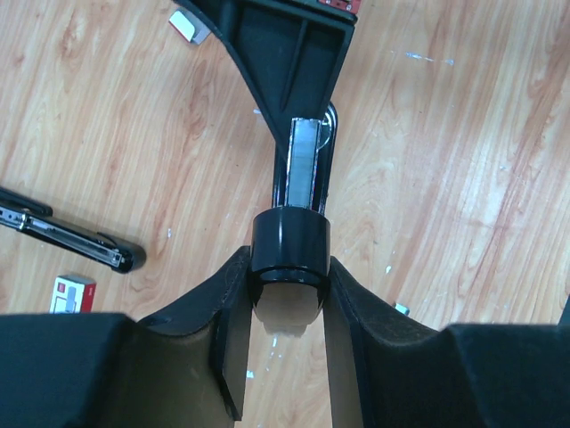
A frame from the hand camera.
### Say the depth of the spot at (97,226). Report lengths in metres. Format: JSON
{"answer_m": 0.377}

### Determine whether the spot at (450,144) or the spot at (34,230) is closer to the camera. Format: JSON
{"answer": "spot at (450,144)"}

### If you measured from the camera, how much farther would the spot at (448,270) be than the spot at (271,306)? Report lengths in metres. Format: JSON
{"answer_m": 0.174}

### Under 0.3 meters from the camera, the spot at (22,144)? Format: JSON
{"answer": false}

